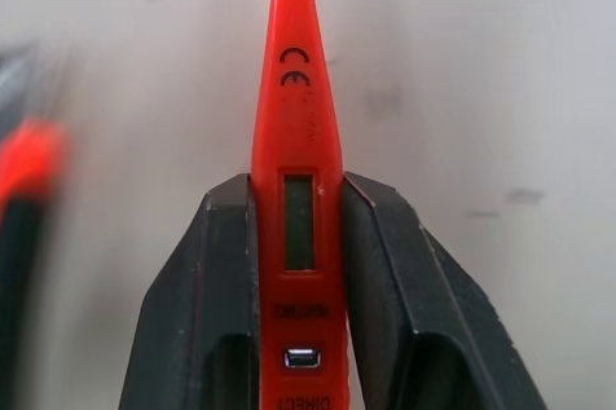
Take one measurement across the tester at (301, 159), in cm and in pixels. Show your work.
True size ~ 1.5 cm
Opposite edges: (251, 161), (340, 158)
Size in pixels = sqrt((340 - 251)**2 + (161 - 158)**2) = 89 px
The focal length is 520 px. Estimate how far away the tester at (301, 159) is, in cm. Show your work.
Depth = focal length * true size / size in pixels = 520 * 1.5 / 89 = 8.8 cm
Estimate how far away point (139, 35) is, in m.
0.12
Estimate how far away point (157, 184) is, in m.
0.11
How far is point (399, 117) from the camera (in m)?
0.12
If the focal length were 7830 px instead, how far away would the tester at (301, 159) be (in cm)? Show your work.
Depth = focal length * true size / size in pixels = 7830 * 1.5 / 89 = 132.0 cm
